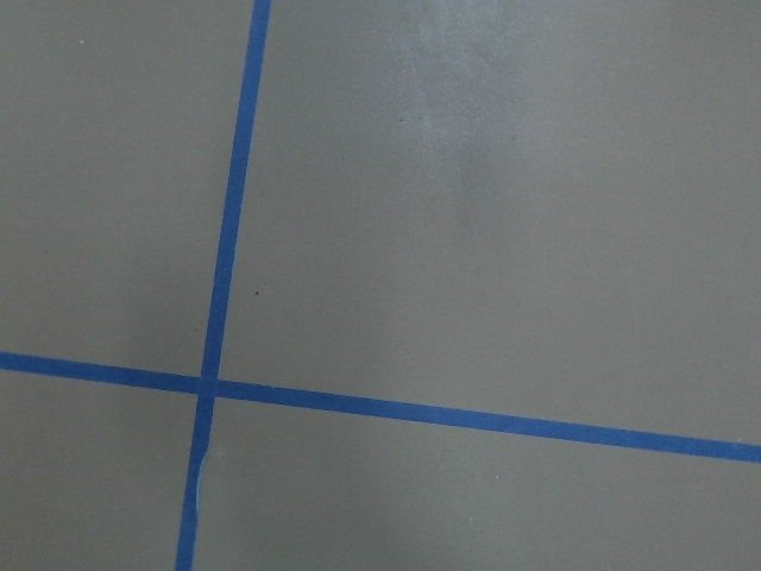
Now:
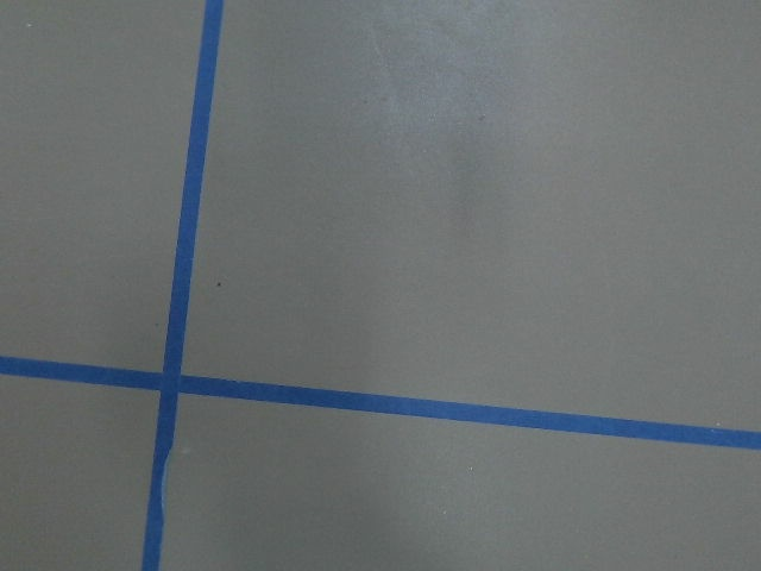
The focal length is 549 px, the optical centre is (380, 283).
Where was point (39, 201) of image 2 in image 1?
[86, 209]
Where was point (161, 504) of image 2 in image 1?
[195, 505]
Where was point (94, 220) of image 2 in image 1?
[138, 229]
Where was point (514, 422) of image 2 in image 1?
[539, 433]
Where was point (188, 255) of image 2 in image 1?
[228, 264]
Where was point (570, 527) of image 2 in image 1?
[592, 537]
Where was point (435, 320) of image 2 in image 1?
[465, 332]
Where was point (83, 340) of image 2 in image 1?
[125, 344]
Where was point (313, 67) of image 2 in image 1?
[351, 85]
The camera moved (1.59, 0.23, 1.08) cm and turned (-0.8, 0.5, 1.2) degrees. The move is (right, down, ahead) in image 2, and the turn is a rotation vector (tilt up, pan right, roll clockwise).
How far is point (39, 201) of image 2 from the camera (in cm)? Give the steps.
Match in image 1: (86, 209)
Lens distortion: small
Without the rotation = (86, 209) rotated by (0.8, -0.5, -1.2) degrees = (78, 207)
Shift in x = 78 - 39 = 39 px
Pixels from centre = 78 - 380 = -302 px
Depth = (focal length * move right - pixels from centre * move ahead) / shift = (549 * 1.59 - (-302) * 1.08) / 39 = (872.91 - (-326.16)) / 39 = 1199.07 / 39 = 30.7 cm
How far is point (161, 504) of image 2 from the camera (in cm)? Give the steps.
Match in image 1: (195, 505)
Lens distortion: small
Without the rotation = (195, 505) rotated by (0.8, -0.5, -1.2) degrees = (195, 501)
Shift in x = 195 - 161 = 34 px
Pixels from centre = 195 - 380 = -185 px
Depth = (focal length * move right - pixels from centre * move ahead) / shift = (549 * 1.59 - (-185) * 1.08) / 34 = (872.91 - (-199.8)) / 34 = 1072.71 / 34 = 31.6 cm
